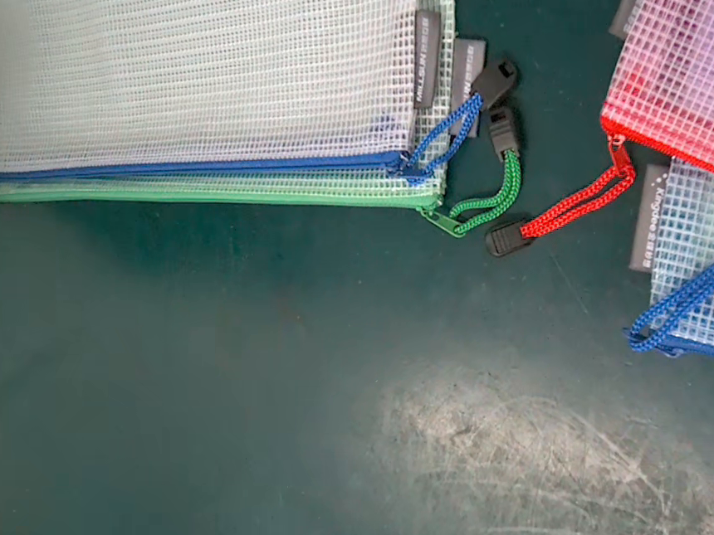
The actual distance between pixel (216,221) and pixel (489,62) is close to 16.7 cm.
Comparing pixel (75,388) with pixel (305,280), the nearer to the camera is pixel (305,280).
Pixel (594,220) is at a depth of 20.1 cm.
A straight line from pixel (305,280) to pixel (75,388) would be 20.6 cm long.
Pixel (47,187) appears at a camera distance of 38.3 cm.
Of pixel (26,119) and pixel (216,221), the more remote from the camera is pixel (26,119).
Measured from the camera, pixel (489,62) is 21.8 cm away.
